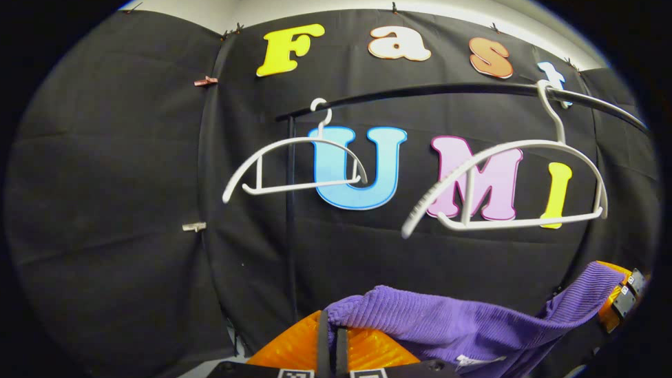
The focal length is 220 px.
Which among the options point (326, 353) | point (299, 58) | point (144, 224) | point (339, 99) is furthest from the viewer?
point (299, 58)

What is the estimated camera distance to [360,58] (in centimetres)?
67.1

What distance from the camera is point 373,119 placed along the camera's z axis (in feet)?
2.268

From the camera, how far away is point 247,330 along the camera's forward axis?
0.859 meters

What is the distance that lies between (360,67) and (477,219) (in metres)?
0.730

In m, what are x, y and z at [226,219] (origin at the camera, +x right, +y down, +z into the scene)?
(-0.477, 0.139, 0.862)

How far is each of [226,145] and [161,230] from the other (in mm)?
479

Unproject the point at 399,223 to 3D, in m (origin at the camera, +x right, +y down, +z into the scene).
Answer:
(0.212, 0.128, 0.709)

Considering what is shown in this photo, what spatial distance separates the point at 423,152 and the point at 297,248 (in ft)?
1.995

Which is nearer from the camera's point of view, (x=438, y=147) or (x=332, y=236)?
(x=438, y=147)

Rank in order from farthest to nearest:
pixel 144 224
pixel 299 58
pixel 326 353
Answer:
pixel 299 58 → pixel 144 224 → pixel 326 353

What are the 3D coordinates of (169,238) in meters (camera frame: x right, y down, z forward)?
(-0.674, 0.206, 0.684)

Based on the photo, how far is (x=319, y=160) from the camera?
74.6 cm

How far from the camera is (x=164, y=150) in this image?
0.660 m

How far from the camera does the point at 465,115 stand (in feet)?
1.969

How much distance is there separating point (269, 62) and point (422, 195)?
83.4cm

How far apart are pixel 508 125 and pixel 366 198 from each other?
1.966ft

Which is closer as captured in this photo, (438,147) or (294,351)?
(294,351)

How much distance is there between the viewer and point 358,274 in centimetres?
76.3

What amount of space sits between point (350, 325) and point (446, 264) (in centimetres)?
72.7

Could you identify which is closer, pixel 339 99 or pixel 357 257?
pixel 339 99

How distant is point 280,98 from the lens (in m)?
0.755

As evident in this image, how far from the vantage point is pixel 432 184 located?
0.667 m
